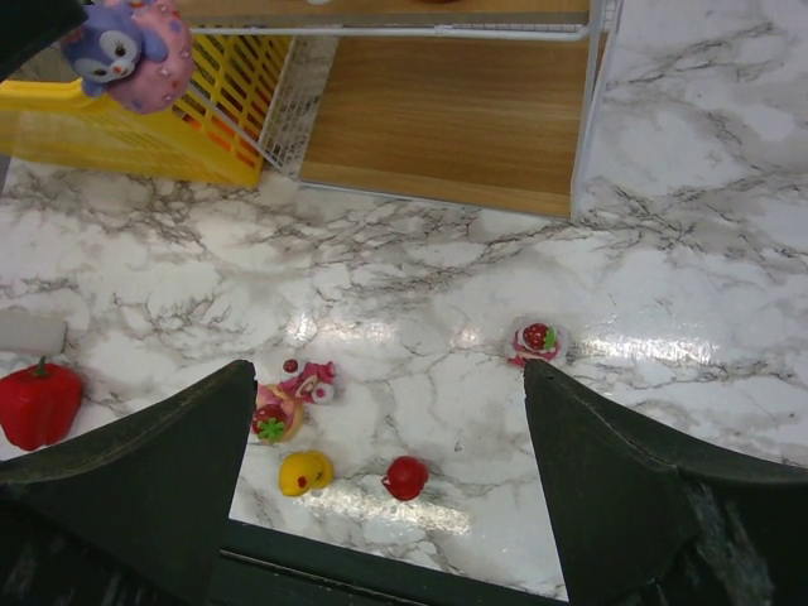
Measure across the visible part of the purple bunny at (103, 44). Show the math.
True span: about 3.4 cm
Edges: (69, 63), (139, 25)
Span in the image = sqrt((139 - 69)^2 + (63 - 25)^2) = 80 px
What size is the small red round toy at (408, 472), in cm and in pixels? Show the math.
True span: about 3.5 cm
Edges: (395, 496), (417, 459)
Span in the image = sqrt((417 - 395)^2 + (496 - 459)^2) = 43 px
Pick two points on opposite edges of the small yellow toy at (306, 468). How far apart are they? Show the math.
True span: about 3.4 cm
Edges: (306, 452), (306, 491)
Span in the image = 491 - 452 = 39 px
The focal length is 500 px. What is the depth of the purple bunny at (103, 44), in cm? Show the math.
Depth = focal length * true span / span in the image = 500 * 3.4 / 80 = 21.2 cm
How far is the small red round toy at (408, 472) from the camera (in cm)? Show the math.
Depth = focal length * true span / span in the image = 500 * 3.5 / 43 = 40.7 cm
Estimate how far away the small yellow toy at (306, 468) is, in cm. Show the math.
Depth = focal length * true span / span in the image = 500 * 3.4 / 39 = 43.6 cm
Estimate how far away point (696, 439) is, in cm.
8.6
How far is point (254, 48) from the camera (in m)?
0.506
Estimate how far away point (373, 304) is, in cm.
50.3
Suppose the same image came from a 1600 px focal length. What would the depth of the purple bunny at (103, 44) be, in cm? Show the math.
Depth = focal length * true span / span in the image = 1600 * 3.4 / 80 = 68.0 cm
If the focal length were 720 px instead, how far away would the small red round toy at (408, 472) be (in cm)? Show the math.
Depth = focal length * true span / span in the image = 720 * 3.5 / 43 = 58.6 cm
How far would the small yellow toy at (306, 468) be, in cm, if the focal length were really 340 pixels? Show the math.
Depth = focal length * true span / span in the image = 340 * 3.4 / 39 = 29.6 cm
